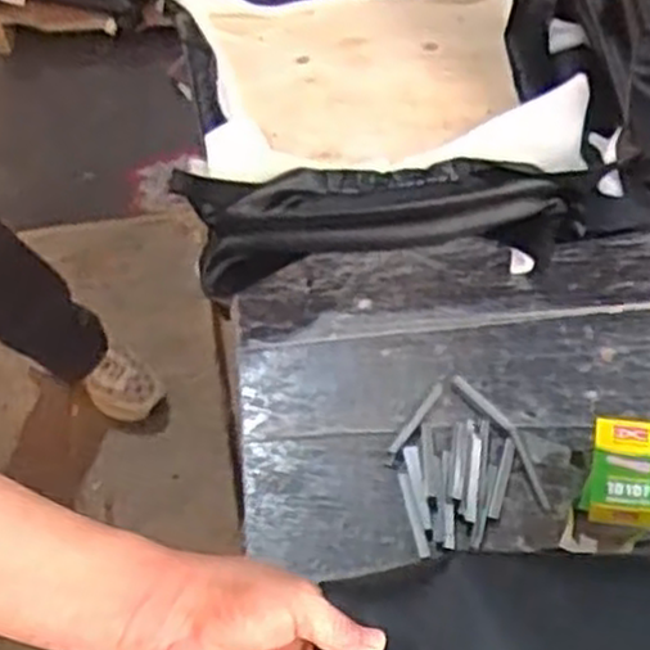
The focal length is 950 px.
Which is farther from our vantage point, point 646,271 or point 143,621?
point 646,271

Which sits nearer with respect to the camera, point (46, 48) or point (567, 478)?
point (567, 478)

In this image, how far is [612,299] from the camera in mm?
1178

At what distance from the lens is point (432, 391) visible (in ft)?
3.616

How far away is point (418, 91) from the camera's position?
126.3 cm

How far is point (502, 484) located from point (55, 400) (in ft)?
3.234

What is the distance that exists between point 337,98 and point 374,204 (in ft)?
0.560

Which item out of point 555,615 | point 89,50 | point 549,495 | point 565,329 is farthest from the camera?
point 89,50

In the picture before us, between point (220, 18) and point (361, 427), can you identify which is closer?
point (361, 427)

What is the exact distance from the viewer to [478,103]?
1.253 m

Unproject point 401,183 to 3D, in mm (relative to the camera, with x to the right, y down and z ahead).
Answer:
(95, -167, 1171)

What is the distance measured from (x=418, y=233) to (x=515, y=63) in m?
0.307

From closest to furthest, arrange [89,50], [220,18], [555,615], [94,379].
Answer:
1. [555,615]
2. [220,18]
3. [94,379]
4. [89,50]

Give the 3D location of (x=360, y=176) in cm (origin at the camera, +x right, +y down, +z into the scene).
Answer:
(4.6, -17.4, 117.7)

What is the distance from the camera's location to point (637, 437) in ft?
3.173

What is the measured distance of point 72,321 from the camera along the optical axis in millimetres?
1712

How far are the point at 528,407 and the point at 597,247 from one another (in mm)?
275

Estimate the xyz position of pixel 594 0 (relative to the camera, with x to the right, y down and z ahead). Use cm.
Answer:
(36.8, -43.7, 132.2)

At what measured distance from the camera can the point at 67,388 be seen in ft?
5.752

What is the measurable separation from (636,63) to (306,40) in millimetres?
480

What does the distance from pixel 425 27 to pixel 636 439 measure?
67.5cm

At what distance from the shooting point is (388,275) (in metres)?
1.236

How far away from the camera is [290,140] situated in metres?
1.265
